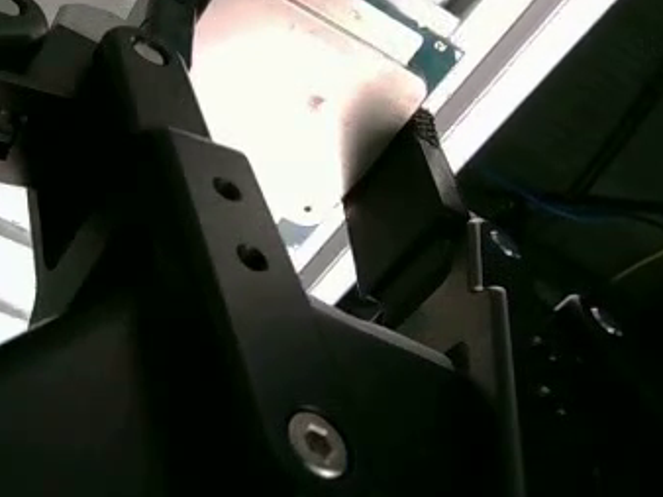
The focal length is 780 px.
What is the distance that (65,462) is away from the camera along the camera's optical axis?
63mm

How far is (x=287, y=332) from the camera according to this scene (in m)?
0.078

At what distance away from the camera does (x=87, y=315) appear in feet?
0.253

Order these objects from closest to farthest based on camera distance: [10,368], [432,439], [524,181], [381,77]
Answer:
[10,368] < [432,439] < [381,77] < [524,181]

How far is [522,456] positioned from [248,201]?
0.041m

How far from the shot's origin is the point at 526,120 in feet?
4.034

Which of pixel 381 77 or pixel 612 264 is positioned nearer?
pixel 381 77

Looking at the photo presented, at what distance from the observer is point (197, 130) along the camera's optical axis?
10.0 cm

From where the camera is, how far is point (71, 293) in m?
0.095

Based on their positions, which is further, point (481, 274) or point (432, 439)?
point (481, 274)

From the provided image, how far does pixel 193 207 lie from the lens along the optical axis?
84 millimetres

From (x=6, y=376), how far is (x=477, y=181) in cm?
126.0

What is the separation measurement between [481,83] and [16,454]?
23.1 cm

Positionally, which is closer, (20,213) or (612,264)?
(20,213)

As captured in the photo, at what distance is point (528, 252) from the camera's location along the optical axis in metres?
1.394

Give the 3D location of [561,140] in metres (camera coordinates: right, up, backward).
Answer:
(0.353, 0.168, -1.257)

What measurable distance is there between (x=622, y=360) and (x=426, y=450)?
0.049 m

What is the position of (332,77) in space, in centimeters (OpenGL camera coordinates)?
(0.0, 3.1, -14.2)

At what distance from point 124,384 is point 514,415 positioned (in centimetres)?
4.5

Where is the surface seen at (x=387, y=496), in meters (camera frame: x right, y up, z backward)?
(0.005, -0.024, -0.078)

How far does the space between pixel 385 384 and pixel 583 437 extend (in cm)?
2.4

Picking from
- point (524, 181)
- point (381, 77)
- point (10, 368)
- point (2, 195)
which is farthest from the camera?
point (524, 181)

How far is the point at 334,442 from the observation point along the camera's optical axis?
71mm
